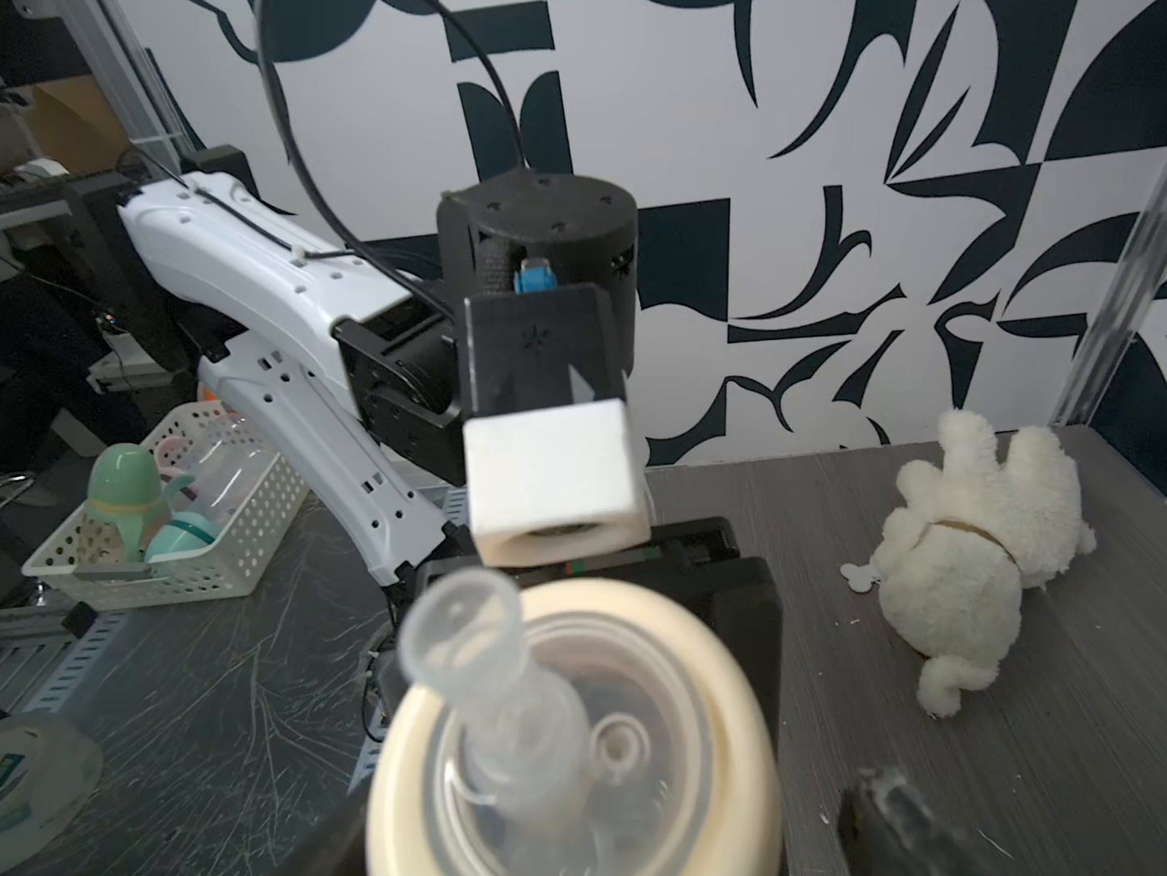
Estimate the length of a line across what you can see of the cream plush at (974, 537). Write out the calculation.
Physical size: about 23.5 cm
Endpoints: (901, 635), (1054, 433)
Size in the image = sqrt((1054 - 901)^2 + (635 - 433)^2) = 253 px
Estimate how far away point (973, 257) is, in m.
0.64
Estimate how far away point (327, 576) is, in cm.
63.6
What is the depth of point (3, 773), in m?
0.45
